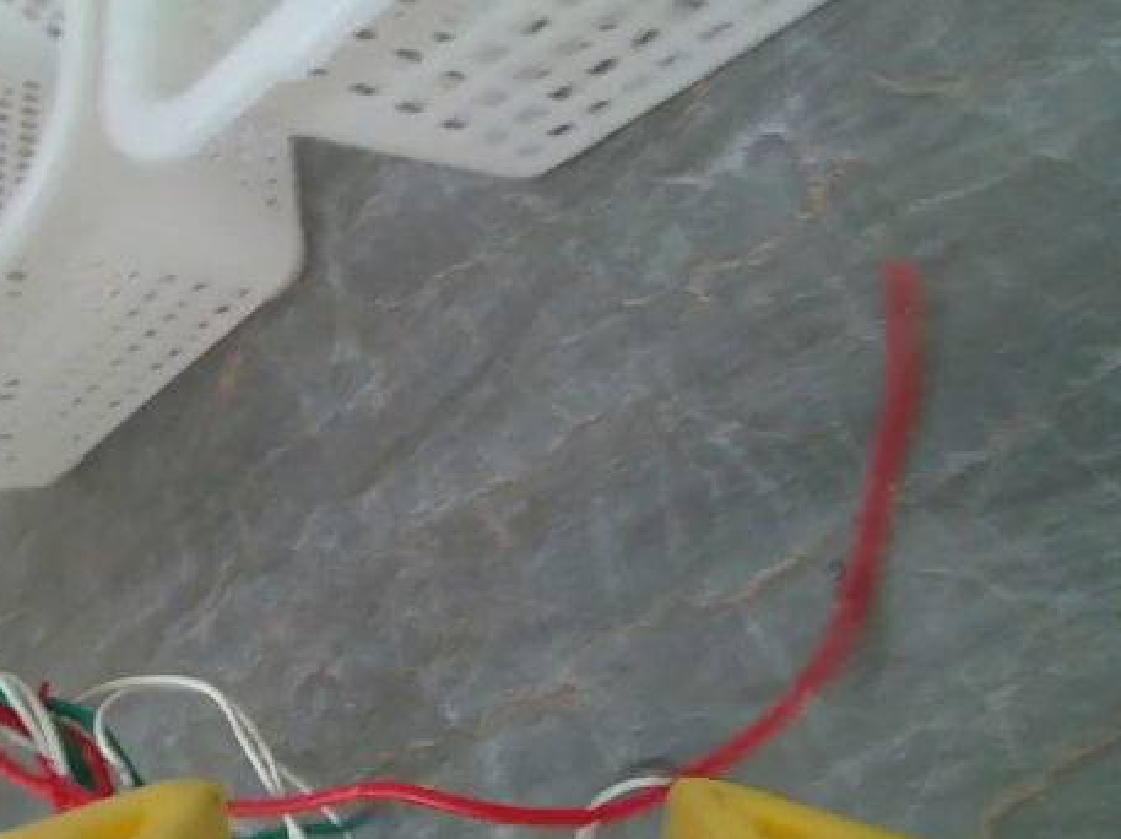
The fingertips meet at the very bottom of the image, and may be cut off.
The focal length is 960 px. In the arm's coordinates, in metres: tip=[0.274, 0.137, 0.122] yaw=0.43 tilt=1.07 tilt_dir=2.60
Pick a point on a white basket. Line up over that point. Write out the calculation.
White basket: at (6, 285)
Spot straight below the gripper: (892, 821)
Gap right in the picture ≈ -0.170 m
Gap up in the picture ≈ 0.133 m
Picture right, in the arm's axes = (cos(yaw), sin(yaw)) = (cos(0.43), sin(0.43)) = (0.909, 0.417)
Picture up, in the arm's axes = (-sin(yaw), cos(yaw)) = (-0.417, 0.909)
Move = gap right × picture right + gap up × picture up = -0.170 × (0.909, 0.417) + 0.133 × (-0.417, 0.909) = (-0.210, 0.050) m
Target = tip + move = (0.274, 0.137) + (-0.210, 0.050) = (0.064, 0.187) m
Distance to move = √((-0.210)² + 0.050²) = 0.216 m
Lined up before moving (within 0.02 m)? 0.216 ≥ 0.02, so no
